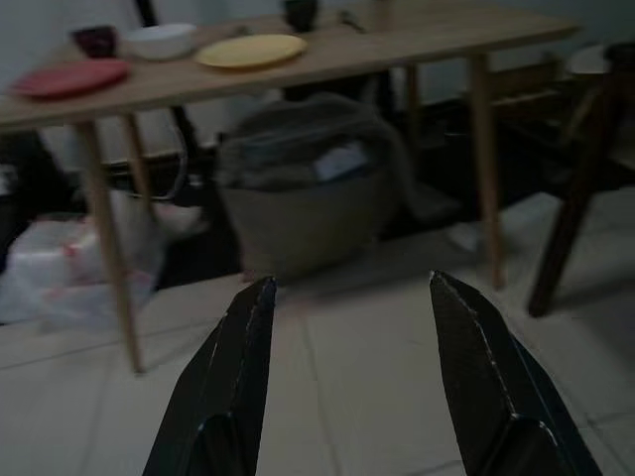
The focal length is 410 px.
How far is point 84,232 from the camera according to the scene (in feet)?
3.741

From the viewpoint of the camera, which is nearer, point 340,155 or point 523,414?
point 523,414

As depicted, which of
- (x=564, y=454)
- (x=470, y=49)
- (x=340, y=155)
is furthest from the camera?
(x=340, y=155)

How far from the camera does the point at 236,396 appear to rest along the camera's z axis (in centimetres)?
7.0

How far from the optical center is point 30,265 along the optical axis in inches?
42.12

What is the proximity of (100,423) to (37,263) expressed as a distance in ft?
1.578

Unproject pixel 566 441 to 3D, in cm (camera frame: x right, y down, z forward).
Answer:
(3.9, 3.2, 6.2)

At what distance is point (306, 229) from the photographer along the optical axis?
1011 millimetres

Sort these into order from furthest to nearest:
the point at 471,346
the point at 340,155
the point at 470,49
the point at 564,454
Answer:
the point at 340,155 → the point at 470,49 → the point at 471,346 → the point at 564,454

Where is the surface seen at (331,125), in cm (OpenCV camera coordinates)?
(3.2, -29.0, 103.0)

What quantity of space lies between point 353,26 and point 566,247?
701 millimetres

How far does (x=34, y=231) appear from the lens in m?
1.151

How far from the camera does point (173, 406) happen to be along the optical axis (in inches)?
2.76

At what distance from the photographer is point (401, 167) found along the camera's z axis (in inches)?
45.15

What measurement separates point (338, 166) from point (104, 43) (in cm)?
56.6

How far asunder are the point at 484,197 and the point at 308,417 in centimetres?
66.3

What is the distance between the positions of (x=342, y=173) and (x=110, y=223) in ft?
1.720

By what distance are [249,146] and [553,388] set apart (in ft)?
3.297

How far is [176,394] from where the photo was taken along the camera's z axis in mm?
72

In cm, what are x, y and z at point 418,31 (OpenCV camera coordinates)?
(20.9, -43.7, 83.4)

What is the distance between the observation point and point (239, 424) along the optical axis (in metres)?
0.069

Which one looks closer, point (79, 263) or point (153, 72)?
point (153, 72)

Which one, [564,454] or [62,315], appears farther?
[62,315]
